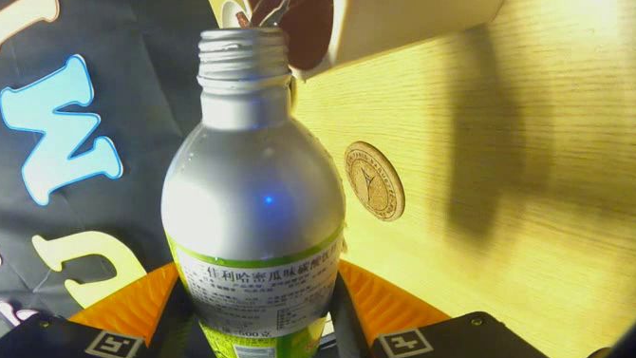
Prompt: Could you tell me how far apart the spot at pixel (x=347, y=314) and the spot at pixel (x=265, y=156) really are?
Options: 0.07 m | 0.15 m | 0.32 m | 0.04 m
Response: 0.07 m

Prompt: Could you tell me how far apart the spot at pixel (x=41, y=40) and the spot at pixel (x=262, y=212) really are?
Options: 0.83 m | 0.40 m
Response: 0.83 m

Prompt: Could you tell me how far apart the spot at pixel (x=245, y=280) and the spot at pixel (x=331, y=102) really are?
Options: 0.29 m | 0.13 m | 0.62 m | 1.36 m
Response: 0.29 m

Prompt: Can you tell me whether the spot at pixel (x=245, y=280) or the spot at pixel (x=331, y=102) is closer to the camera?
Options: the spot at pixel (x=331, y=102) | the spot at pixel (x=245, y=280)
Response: the spot at pixel (x=245, y=280)

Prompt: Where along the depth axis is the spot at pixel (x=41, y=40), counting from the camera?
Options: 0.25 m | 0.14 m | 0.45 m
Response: 0.45 m

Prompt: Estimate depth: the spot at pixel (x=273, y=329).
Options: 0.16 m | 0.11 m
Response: 0.11 m

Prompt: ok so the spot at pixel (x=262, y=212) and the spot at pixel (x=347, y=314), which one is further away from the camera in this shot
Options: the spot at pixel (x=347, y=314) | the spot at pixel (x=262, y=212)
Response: the spot at pixel (x=347, y=314)

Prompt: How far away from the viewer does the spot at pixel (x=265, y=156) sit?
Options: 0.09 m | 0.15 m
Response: 0.09 m

